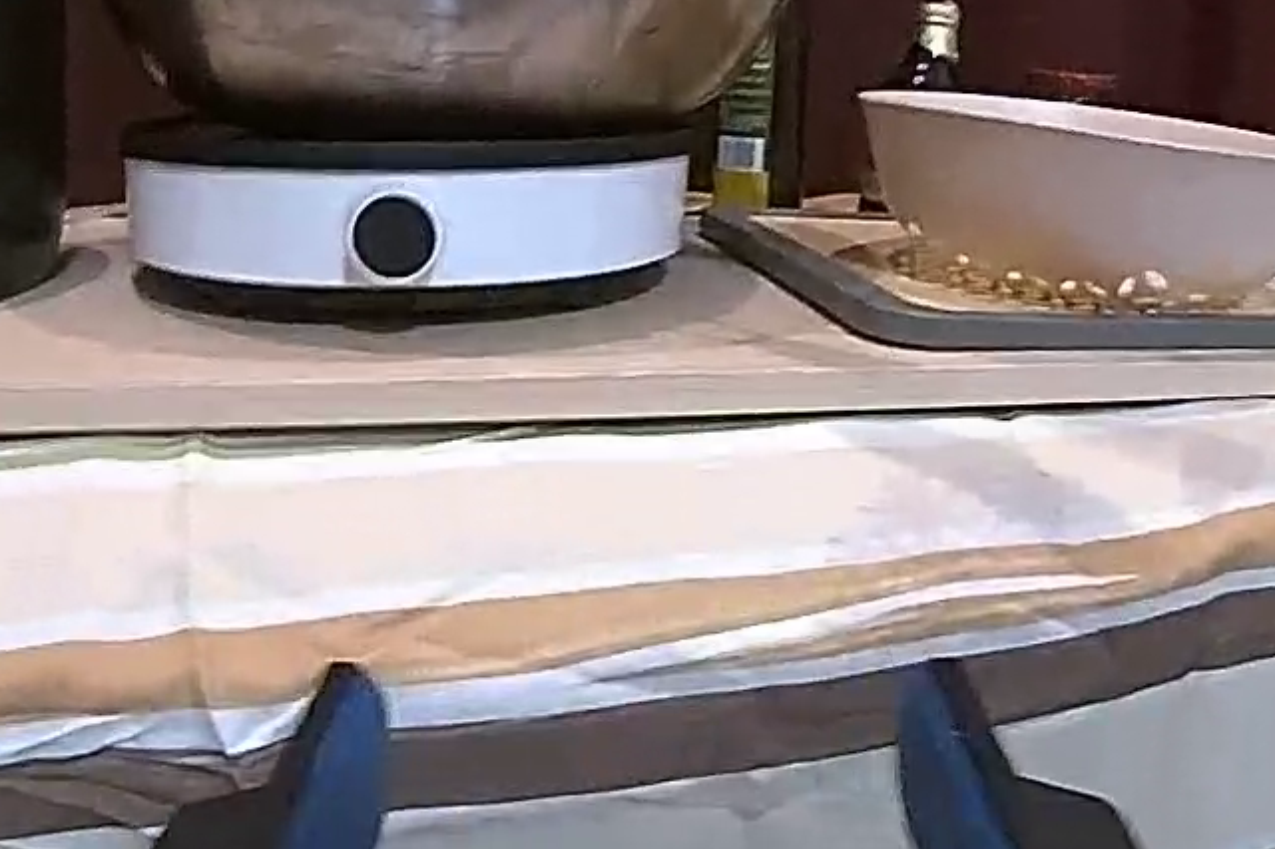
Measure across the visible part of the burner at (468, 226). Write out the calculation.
Real span ≈ 23.4 cm
Edges: (128, 217), (681, 232)
Apparent span = √((681 − 128)² + (232 − 217)²) = 553 px
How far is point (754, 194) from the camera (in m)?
0.784
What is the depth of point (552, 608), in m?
0.363
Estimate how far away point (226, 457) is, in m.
0.390
